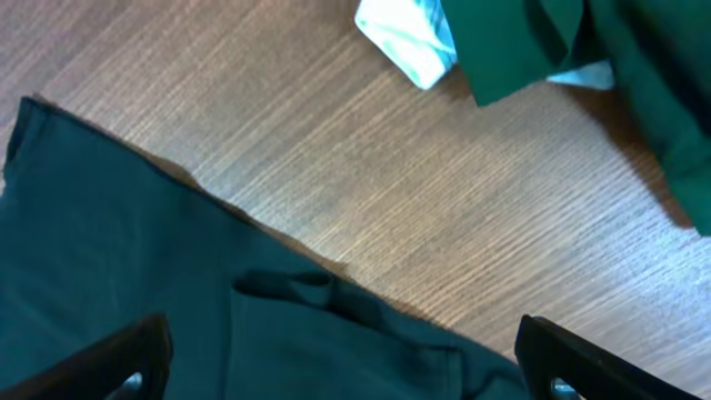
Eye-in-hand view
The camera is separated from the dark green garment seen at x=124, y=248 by 23cm.
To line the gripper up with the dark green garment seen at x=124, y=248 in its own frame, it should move 15cm to the left and 5cm down.
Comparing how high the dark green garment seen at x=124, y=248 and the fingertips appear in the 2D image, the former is higher.
